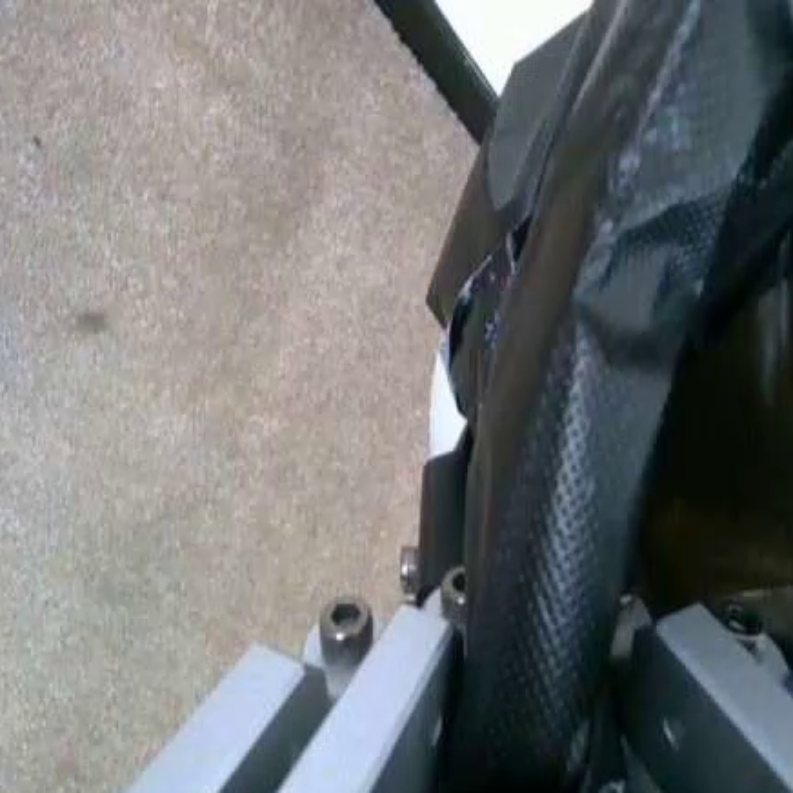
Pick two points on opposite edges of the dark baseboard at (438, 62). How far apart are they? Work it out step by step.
Real size ≈ 4.1 cm
Edge pixels: (426, 71), (462, 46)
Apparent size = sqrt((462 - 426)^2 + (71 - 46)^2) = 44 px
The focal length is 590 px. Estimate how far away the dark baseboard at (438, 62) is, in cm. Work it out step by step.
Depth = focal length * real size / apparent size = 590 * 4.1 / 44 = 55.0 cm
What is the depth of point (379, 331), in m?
0.561
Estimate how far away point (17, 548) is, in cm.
38.8
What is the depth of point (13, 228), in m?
0.374
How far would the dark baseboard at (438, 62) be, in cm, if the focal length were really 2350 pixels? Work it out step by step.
Depth = focal length * real size / apparent size = 2350 * 4.1 / 44 = 219.0 cm
